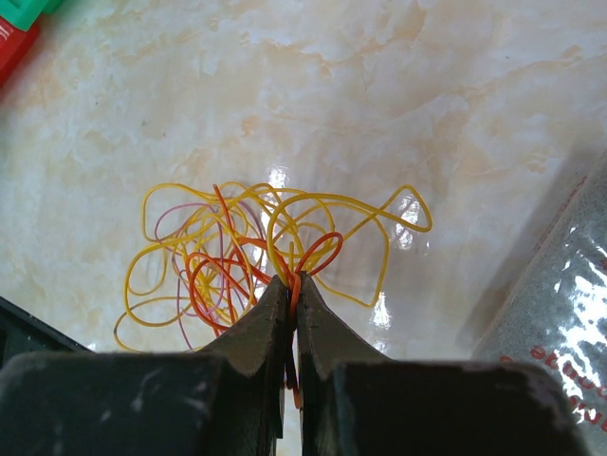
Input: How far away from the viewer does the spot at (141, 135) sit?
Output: Roughly 285 millimeters from the viewpoint.
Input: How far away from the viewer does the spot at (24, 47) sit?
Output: Roughly 327 millimeters from the viewpoint.
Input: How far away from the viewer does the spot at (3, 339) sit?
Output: Roughly 370 millimeters from the viewpoint.
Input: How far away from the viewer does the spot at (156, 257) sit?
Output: Roughly 281 millimeters from the viewpoint.
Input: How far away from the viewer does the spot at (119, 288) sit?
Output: Roughly 300 millimeters from the viewpoint.
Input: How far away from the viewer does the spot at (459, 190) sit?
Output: Roughly 191 millimeters from the viewpoint.
